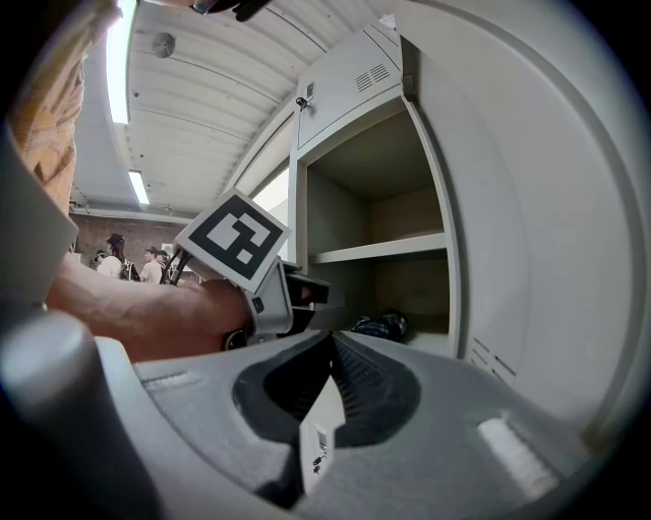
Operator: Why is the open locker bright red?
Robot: It isn't red; it's pale grey or white.
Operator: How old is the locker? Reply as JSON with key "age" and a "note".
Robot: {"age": null, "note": "The photo can't show how old the locker is."}
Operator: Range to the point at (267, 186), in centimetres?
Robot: 225.3
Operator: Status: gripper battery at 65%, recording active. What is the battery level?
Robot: The gripper battery is at 65%.
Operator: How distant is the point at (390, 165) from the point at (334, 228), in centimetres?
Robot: 22.1
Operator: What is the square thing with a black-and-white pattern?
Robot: It is a fiducial marker, like those used for visual tracking.
